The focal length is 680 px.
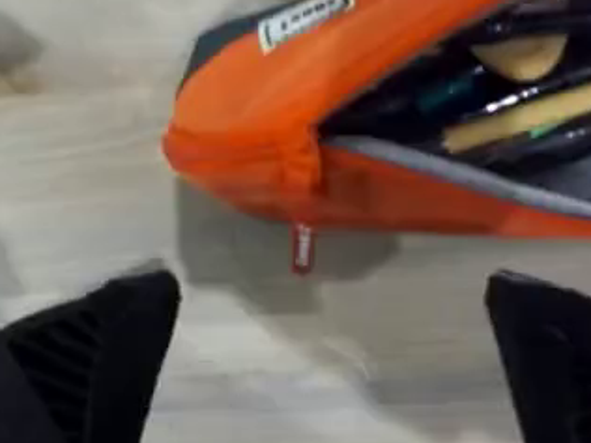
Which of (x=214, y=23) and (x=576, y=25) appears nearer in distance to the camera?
(x=576, y=25)

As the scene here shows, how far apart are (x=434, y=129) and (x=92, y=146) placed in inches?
6.01

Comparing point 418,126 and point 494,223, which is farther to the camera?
point 418,126

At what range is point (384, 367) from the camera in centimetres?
32.1

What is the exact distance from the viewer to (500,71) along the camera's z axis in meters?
0.24

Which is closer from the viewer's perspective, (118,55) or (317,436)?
(118,55)

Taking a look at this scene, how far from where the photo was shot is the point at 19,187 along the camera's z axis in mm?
317

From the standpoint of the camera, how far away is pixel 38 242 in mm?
323

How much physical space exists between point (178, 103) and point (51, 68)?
0.08 metres

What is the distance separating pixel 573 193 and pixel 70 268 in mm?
223

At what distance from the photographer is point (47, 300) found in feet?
1.08

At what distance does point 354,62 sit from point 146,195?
147 mm

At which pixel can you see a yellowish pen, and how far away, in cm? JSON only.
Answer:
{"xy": [590, 98], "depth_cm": 24.5}

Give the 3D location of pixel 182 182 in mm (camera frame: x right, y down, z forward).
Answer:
(-50, -17, 309)

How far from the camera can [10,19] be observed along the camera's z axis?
0.983ft

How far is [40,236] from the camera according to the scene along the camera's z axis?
1.056 feet

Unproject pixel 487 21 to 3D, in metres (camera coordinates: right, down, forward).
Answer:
(0.067, -0.070, 0.239)

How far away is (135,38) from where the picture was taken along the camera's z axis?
0.30 metres
